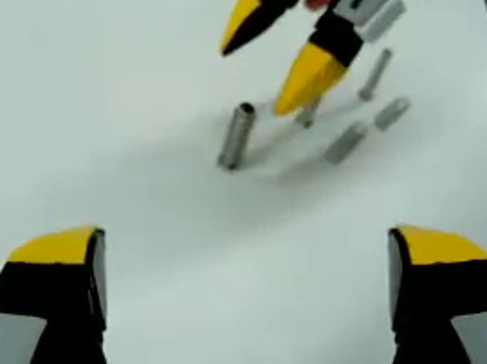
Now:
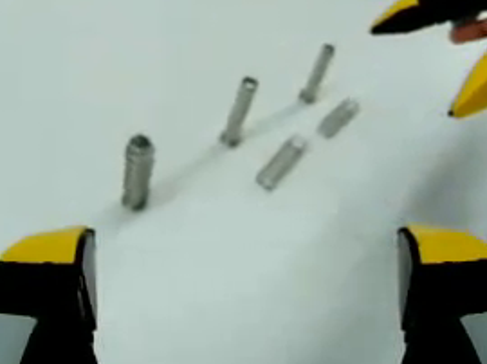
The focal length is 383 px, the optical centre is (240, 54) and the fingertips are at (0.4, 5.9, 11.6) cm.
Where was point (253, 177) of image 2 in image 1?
[322, 153]
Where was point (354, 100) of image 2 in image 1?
[405, 97]
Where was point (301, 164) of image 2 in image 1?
[361, 147]
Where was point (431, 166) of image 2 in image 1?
[469, 161]
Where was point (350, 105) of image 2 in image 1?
[402, 102]
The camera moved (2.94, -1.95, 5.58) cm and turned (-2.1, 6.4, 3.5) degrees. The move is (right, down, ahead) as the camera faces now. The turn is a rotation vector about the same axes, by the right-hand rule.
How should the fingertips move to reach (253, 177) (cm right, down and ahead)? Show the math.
Same point in image 1: (322, 153)
Lens distortion: small
With the camera's turn undone = (322, 153) rotated by (2.1, -6.4, -3.5) degrees = (283, 133)
Parallax in y = 133 - 177 = -44 px
Pixels from centre = 133 - 54 = 79 px
Depth = (focal length · move down - pixels from centre · move ahead) / parallax = (383 · (-1.95) - 79 · 5.58) / (-44) = (-746.85 - 440.82) / (-44) = -1187.67 / (-44) = 27.0 cm
Right of the camera ≈ 0.9 cm
Down from the camera ≈ 9.0 cm
From the fingertips = (right, down, depth) - fingertips = (0.9, 9.0, 27.0) - (0.4, 5.9, 11.6) = (0.5, 3.1, 15.4) cm
Is that point where the fingertips would close? no
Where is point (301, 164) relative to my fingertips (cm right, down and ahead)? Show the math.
Same point in image 1: (361, 147)
Lens distortion: small
With the camera's turn undone = (361, 147) rotated by (2.1, -6.4, -3.5) degrees = (319, 124)
Parallax in y = 124 - 164 = -40 px
Pixels from centre = 124 - 54 = 70 px
Depth = (focal length · move down - pixels from centre · move ahead) / parallax = (383 · (-1.95) - 70 · 5.58) / (-40) = (-746.85 - 390.6) / (-40) = -1137.45 / (-40) = 28.4 cm
Right of the camera ≈ 4.7 cm
Down from the camera ≈ 8.6 cm
From the fingertips = (right, down, depth) - fingertips = (4.7, 8.6, 28.4) - (0.4, 5.9, 11.6) = (4.3, 2.7, 16.8) cm
Is that point where the fingertips would close? no
